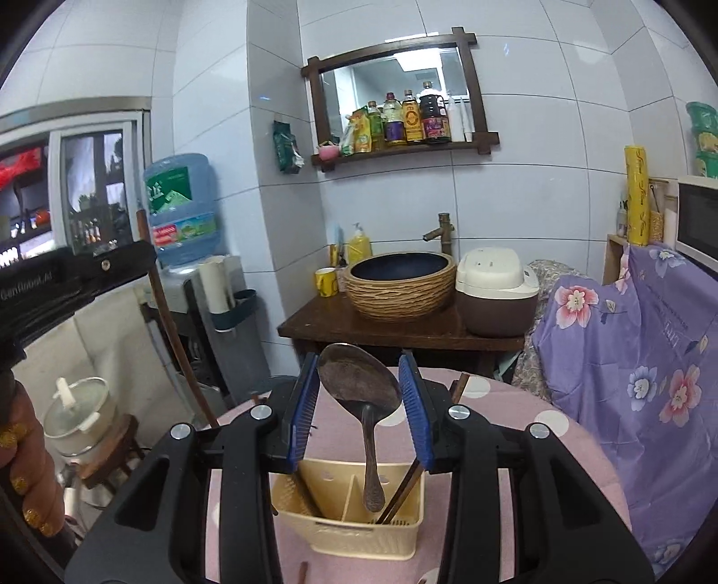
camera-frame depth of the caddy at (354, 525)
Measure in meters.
0.170 m
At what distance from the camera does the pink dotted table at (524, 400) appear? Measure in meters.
0.440 m
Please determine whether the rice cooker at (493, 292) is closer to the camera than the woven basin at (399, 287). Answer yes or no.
Yes
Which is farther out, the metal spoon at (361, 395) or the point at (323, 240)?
The point at (323, 240)
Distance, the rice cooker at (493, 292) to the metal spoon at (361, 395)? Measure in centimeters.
58.9 cm
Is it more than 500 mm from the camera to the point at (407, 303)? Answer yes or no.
Yes
